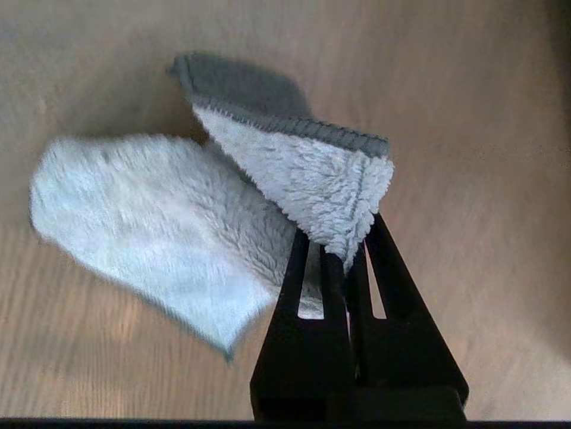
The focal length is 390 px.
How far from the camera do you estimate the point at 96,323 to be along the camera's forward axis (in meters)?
0.259

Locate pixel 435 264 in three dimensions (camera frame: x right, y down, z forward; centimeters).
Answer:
(12.2, 4.1, 30.9)

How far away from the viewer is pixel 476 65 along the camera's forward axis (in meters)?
0.271

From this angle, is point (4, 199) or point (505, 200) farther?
point (505, 200)

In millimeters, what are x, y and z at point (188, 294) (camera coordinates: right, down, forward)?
(-63, 53, 256)

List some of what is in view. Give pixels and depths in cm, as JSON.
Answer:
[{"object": "floor", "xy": [488, 149], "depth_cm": 29.3}, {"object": "cloth", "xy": [161, 220], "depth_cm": 21.8}]

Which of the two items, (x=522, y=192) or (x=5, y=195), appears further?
(x=522, y=192)

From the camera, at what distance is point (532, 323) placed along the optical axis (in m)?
0.348

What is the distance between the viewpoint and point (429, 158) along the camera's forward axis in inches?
11.14

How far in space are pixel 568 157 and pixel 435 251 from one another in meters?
0.141

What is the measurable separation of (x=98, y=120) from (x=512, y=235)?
0.324m

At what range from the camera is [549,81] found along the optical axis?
288mm

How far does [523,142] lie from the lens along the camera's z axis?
0.299 meters

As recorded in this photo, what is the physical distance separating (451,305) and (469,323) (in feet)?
0.097

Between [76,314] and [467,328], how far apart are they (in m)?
0.312

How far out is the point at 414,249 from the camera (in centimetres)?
30.1

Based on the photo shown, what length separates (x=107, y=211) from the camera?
0.218m
